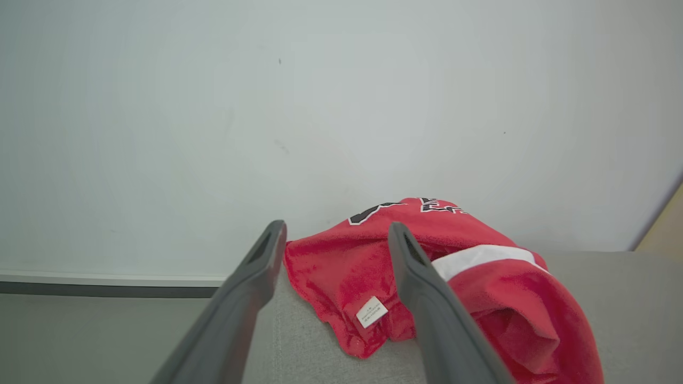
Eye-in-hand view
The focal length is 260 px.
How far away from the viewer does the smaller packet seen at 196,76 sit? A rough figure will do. not in this picture
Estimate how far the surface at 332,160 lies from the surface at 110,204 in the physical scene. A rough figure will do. 48 centimeters
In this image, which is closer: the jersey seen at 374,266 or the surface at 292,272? the jersey seen at 374,266
